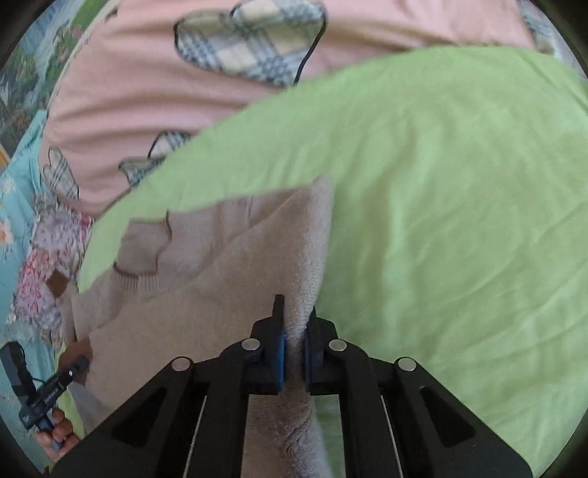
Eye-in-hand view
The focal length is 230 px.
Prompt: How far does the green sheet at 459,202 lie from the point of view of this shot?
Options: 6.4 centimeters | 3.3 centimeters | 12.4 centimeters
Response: 12.4 centimeters

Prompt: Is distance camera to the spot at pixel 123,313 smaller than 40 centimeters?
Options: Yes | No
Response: Yes

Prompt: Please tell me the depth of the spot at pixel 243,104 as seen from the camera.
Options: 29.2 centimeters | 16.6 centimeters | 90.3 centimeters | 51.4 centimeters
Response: 29.2 centimeters

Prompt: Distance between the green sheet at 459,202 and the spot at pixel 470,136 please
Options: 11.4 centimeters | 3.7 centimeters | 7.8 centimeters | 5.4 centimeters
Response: 7.8 centimeters

